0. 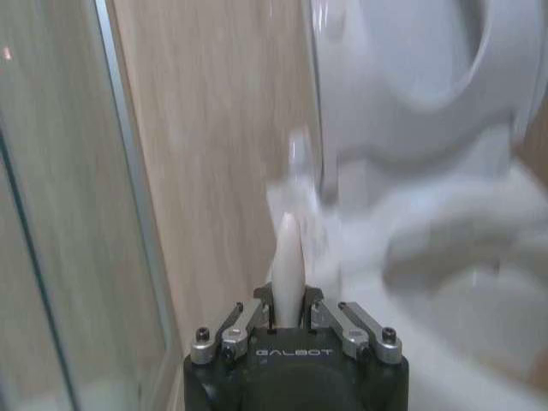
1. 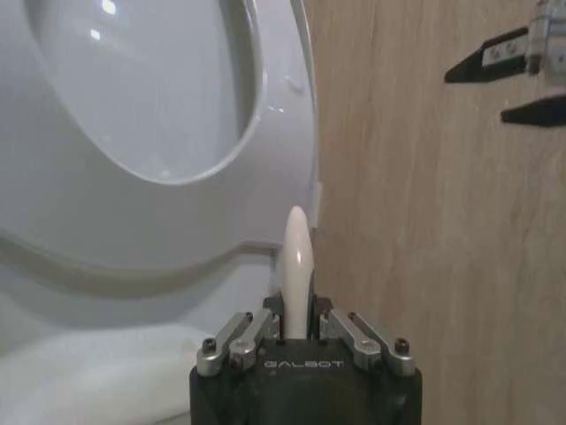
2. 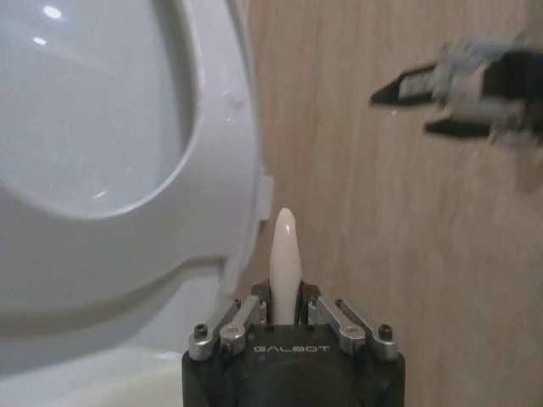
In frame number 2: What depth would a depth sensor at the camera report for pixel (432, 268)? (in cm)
51.9 centimeters.
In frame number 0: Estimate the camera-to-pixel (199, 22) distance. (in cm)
72.7 centimeters.
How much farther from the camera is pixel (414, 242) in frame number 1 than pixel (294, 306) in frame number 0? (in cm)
45.0 centimeters.
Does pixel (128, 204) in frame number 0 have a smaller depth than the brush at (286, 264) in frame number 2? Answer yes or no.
No.
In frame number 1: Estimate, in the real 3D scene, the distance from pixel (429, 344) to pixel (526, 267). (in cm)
19.8 centimeters.
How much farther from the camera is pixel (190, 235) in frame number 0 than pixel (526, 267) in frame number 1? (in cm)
26.7 centimeters.
